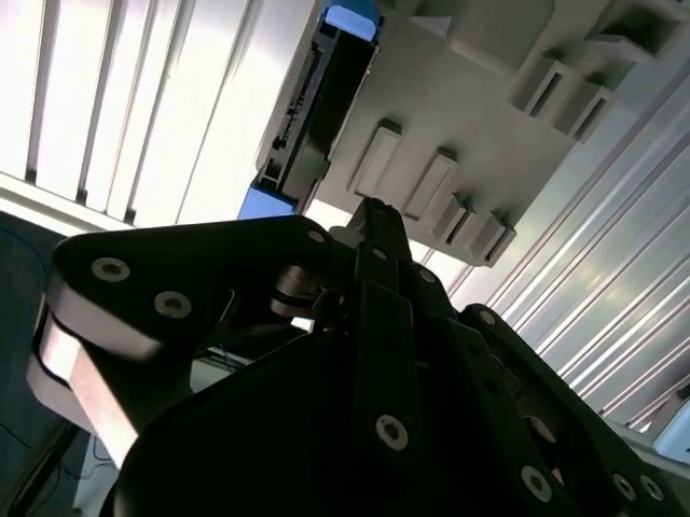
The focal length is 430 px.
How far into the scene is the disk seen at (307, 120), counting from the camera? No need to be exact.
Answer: 6 inches from the camera.
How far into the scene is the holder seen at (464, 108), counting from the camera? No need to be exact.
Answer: 12 inches from the camera.
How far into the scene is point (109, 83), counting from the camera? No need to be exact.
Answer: 12 inches from the camera.
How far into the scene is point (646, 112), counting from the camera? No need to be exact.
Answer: 12 inches from the camera.
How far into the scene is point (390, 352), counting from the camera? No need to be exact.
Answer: 3 inches from the camera.
